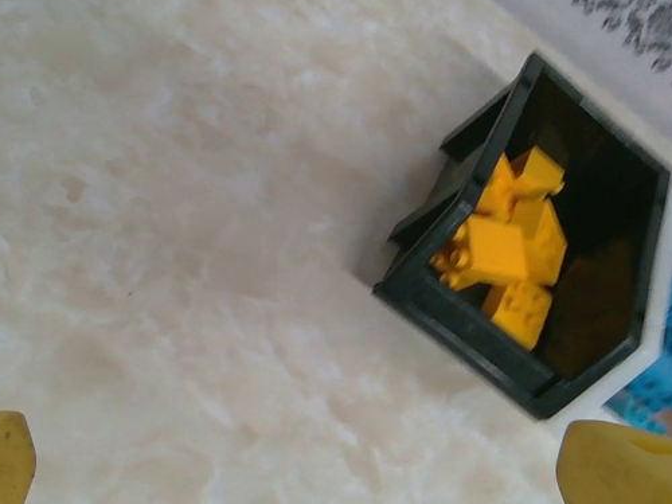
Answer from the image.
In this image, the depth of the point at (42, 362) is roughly 0.221 m.
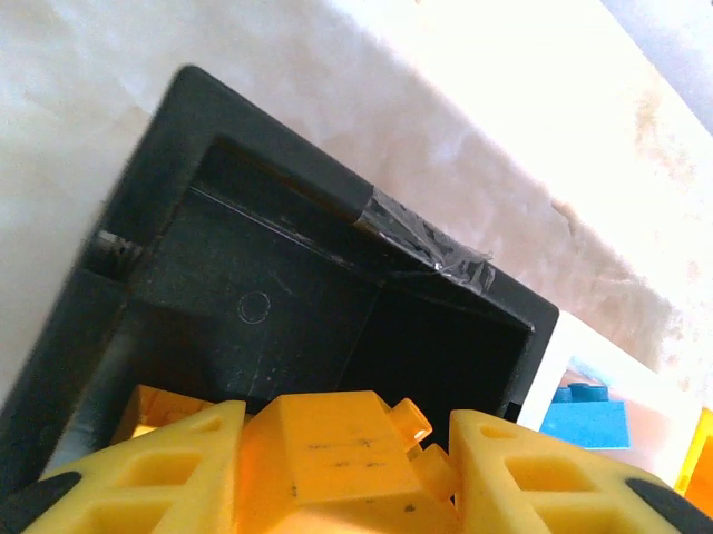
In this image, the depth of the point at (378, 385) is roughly 0.161 m.
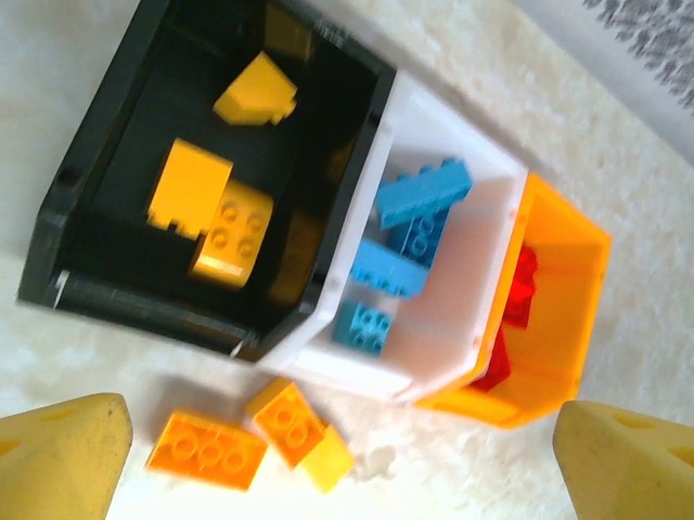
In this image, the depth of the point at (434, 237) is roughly 0.319 m.
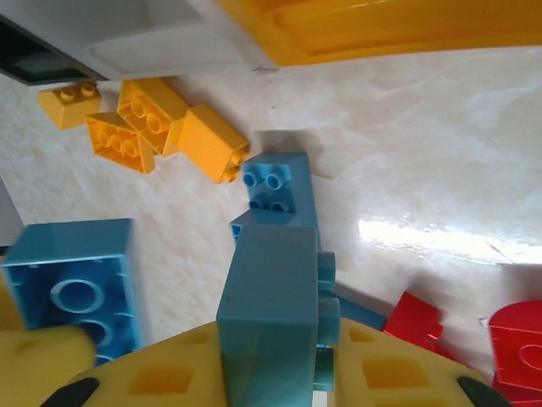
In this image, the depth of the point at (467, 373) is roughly 0.065 m.
